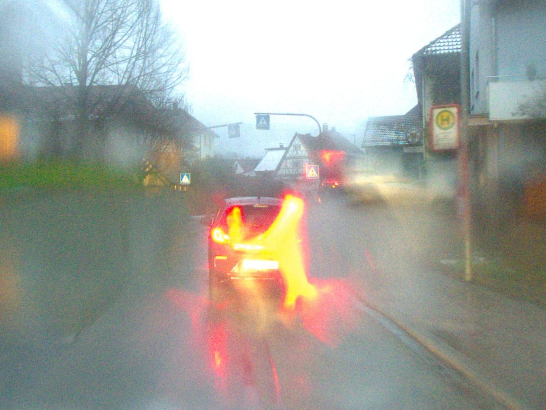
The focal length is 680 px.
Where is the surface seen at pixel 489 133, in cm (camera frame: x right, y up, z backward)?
(629, 198, -2021)

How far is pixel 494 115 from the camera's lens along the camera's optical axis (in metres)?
19.2

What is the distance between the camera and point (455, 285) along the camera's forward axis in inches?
452

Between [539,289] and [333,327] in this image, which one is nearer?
[333,327]

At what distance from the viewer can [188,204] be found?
165 feet

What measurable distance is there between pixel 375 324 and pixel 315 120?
109 feet

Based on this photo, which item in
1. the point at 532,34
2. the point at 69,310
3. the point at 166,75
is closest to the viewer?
the point at 69,310

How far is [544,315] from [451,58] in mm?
27592

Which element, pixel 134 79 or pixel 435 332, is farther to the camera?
pixel 134 79

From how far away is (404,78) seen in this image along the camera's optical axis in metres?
35.0

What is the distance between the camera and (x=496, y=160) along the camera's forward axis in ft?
66.9

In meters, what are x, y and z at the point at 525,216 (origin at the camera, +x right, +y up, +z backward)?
(6.80, -0.30, -18.92)

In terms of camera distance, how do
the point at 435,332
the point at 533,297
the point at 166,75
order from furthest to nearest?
1. the point at 166,75
2. the point at 533,297
3. the point at 435,332

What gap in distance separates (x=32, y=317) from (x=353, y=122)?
34044 mm

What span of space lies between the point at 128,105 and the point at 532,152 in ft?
51.4

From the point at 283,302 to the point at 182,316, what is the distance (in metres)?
1.84

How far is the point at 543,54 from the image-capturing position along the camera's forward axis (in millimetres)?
19929

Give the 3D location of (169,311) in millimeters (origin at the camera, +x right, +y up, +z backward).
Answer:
(-1375, -1342, -9010)

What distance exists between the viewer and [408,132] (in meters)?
35.3

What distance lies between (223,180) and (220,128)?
9219mm

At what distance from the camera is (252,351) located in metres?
9.90

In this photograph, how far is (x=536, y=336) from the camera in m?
7.32

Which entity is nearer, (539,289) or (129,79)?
(539,289)
